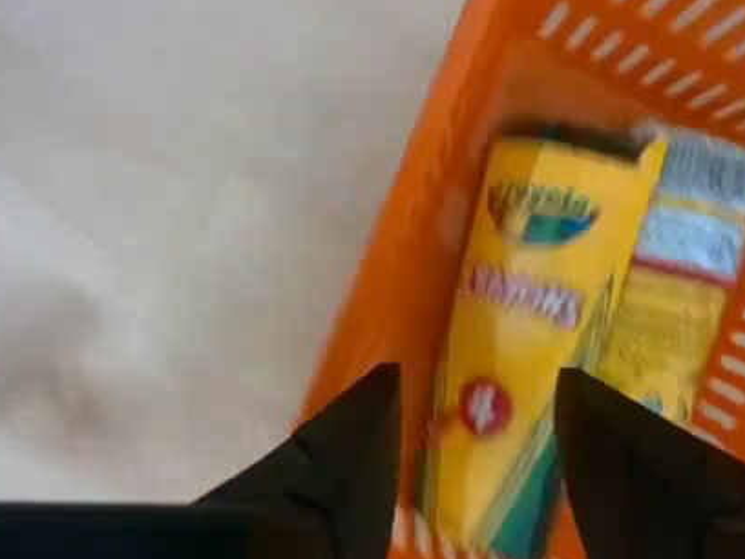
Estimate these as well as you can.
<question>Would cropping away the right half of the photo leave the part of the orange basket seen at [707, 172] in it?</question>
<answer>no</answer>
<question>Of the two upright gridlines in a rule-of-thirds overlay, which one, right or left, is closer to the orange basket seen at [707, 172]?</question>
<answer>right</answer>
